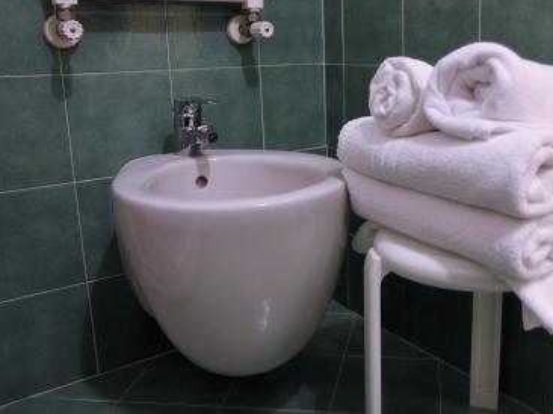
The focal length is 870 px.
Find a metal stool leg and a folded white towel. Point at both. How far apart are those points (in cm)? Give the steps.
Metal stool leg: pixel (485, 349), depth ≈ 144.2 cm
Folded white towel: pixel (491, 228), depth ≈ 107.3 cm
Gap across the image ≈ 23.2 cm
Depth gap = 144.2 - 107.3 = 36.9 cm
Straight-line distance = sqrt(gap across the image^2 + depth gap^2) = sqrt(23.2^2 + 36.9^2) = 43.6 cm
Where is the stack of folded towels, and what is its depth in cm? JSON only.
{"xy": [502, 173], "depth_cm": 103.3}
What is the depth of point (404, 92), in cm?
117.9
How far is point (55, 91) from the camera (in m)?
1.493
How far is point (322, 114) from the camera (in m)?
1.862
